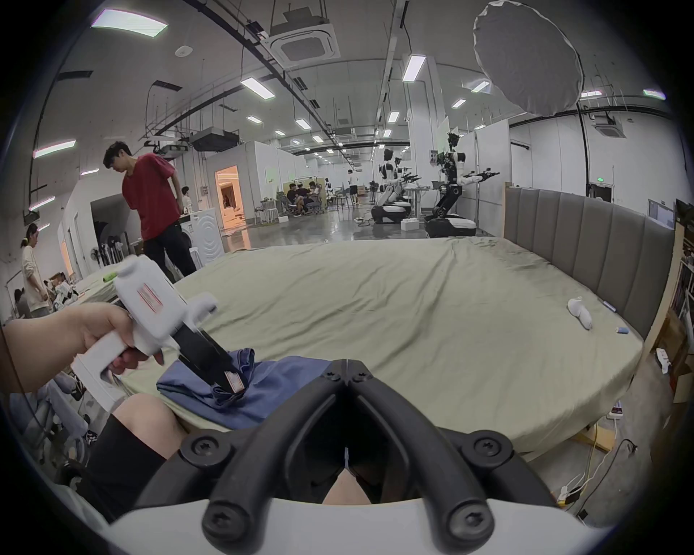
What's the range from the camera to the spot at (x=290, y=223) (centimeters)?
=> Somewhere near 577.0 centimeters.
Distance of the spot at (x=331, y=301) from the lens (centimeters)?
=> I'd estimate 59.4 centimeters.
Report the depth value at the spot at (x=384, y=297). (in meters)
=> I'd estimate 0.586 meters.
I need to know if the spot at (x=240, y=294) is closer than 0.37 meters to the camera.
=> Nope.
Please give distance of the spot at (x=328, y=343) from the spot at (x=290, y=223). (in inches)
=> Roughly 230.4 inches.
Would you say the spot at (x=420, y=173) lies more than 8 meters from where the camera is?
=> Nope.
